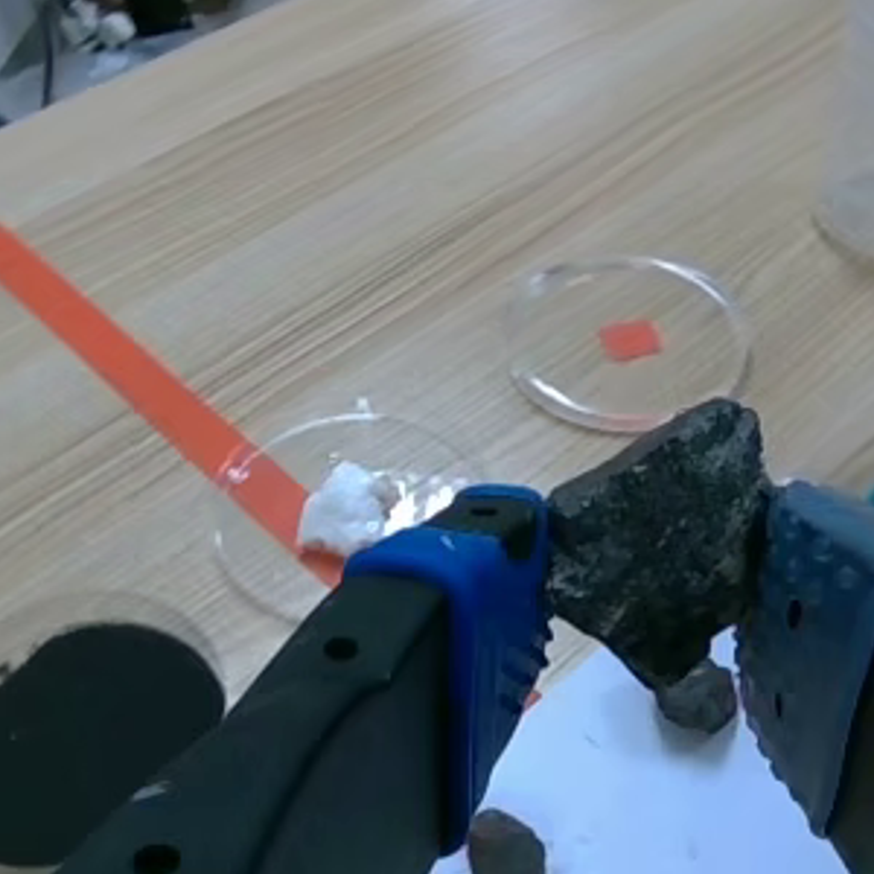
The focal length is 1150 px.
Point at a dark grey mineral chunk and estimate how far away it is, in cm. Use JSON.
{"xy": [659, 528], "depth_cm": 12.9}
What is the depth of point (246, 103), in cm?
53.7
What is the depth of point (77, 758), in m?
0.321
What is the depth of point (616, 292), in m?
0.453
